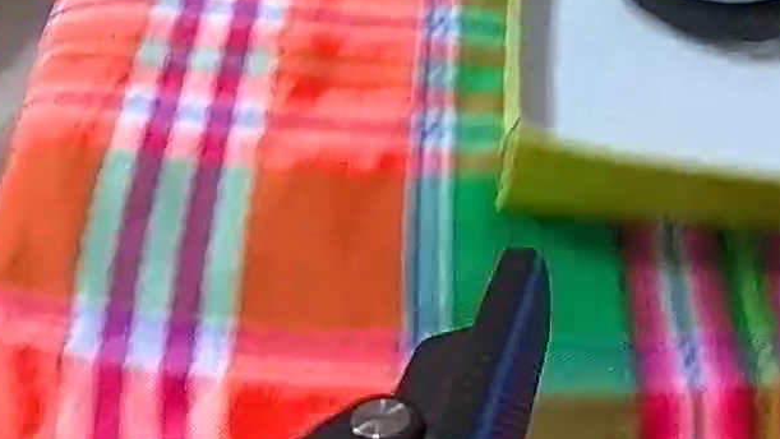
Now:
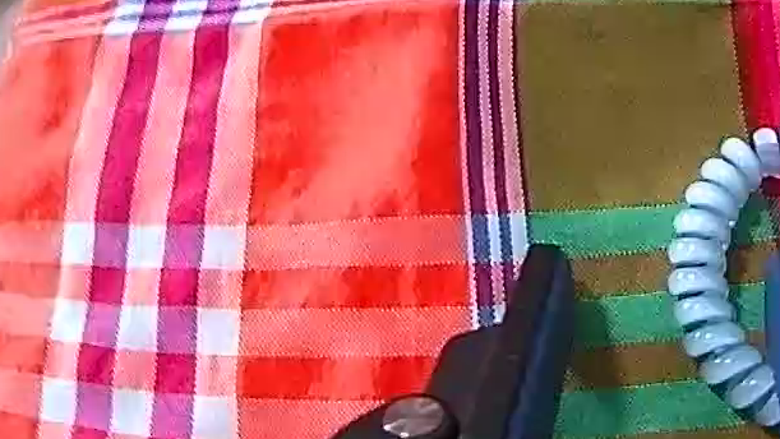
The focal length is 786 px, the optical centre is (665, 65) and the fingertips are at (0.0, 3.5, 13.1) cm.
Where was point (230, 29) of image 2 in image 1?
[189, 379]
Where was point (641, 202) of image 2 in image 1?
out of view
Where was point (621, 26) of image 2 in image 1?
[543, 414]
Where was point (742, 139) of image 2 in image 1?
out of view
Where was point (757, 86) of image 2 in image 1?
out of view
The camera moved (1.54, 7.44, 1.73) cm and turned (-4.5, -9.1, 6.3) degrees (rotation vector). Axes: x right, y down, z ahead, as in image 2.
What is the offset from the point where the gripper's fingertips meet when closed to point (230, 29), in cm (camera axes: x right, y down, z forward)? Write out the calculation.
In image 1: (189, 379)
Lens distortion: too large to triangulate
Depth by eye ≈ 14.5 cm
Right of the camera ≈ -9.0 cm
Down from the camera ≈ -0.7 cm
Offset = (right, down, depth) - fingertips = (-9.0, -0.7, 14.5) - (0.0, 3.5, 13.1) = (-9.0, -4.2, 1.4) cm
Would closing now pinch that exact spot? no
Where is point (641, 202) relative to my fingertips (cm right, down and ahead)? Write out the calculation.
In image 1: out of view, so can't triangulate
Depth by eye ≈ 13.4 cm
Right of the camera = (x - centre x) * depth / focal length = (641 - 665) * 13.4 / 786 = -0.4 cm
Down from the camera = (y - centre y) * depth / focal length = (202 - 65) * 13.4 / 786 = 2.3 cm
Offset = (right, down, depth) - fingertips = (-0.4, 2.3, 13.4) - (0.0, 3.5, 13.1) = (-0.4, -1.2, 0.3) cm
Would closing now pinch that exact spot? maybe
